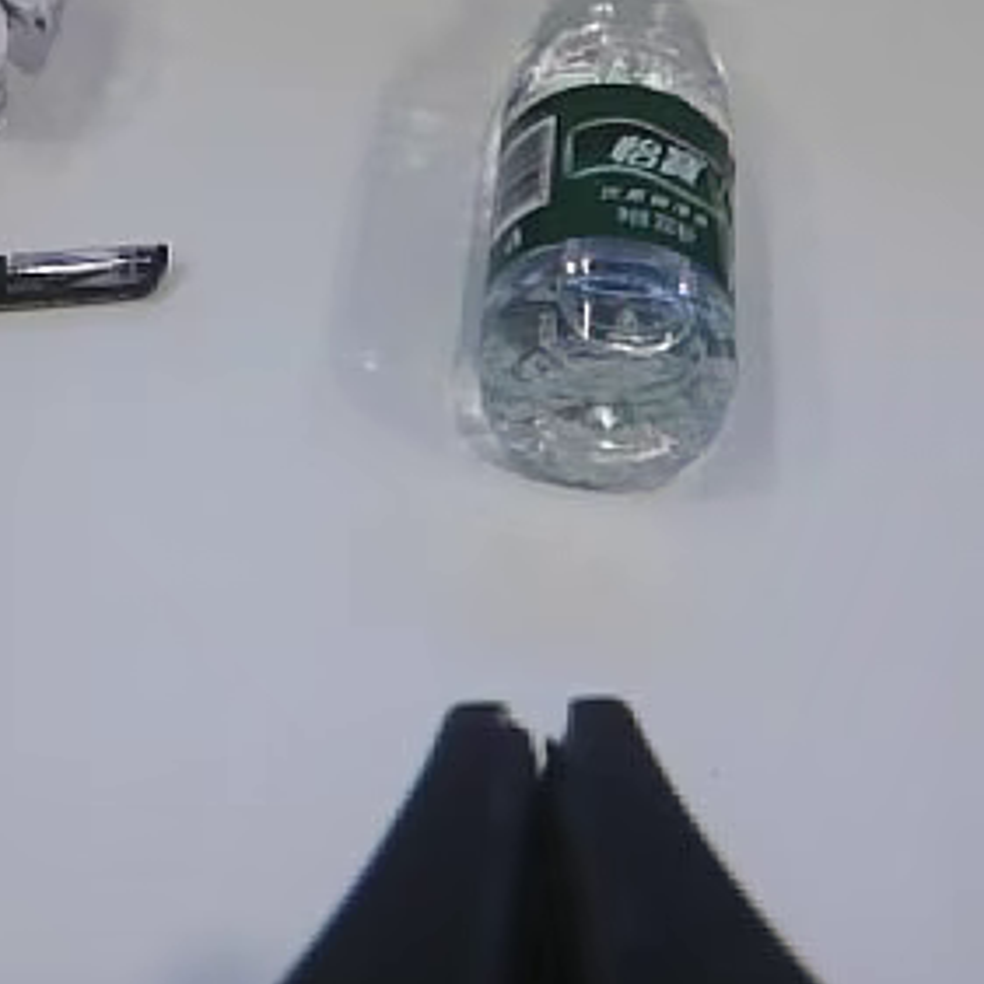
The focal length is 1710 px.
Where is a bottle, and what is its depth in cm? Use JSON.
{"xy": [604, 344], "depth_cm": 37.3}
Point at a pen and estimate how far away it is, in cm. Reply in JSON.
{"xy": [75, 274], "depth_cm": 42.0}
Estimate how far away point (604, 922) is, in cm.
8.7
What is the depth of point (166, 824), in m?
0.35
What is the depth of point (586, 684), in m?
0.38
